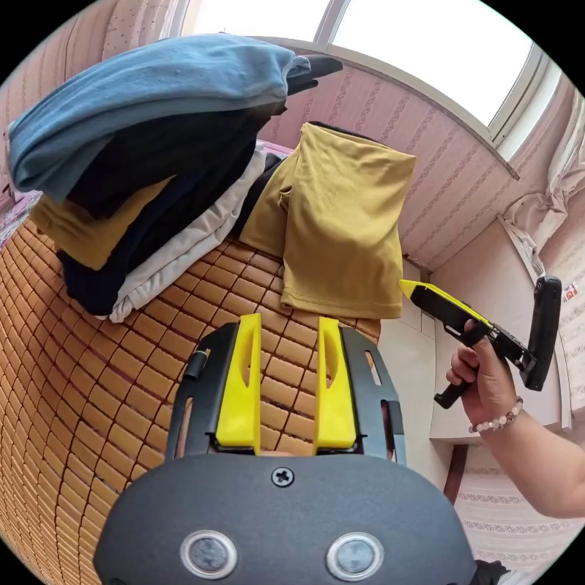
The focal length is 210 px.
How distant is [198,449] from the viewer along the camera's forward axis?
0.166 ft

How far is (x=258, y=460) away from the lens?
0.148ft

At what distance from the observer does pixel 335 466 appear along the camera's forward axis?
0.044 meters

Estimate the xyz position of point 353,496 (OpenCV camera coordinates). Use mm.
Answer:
(16, 52, 35)

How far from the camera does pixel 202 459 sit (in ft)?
0.143

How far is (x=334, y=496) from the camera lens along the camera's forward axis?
1.40 inches

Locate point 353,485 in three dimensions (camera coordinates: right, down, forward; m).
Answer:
(0.017, 0.051, 0.038)

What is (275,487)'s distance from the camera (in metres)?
0.038

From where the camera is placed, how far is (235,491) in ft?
0.119

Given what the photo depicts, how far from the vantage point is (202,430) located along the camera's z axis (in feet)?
0.186

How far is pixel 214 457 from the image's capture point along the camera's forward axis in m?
0.044
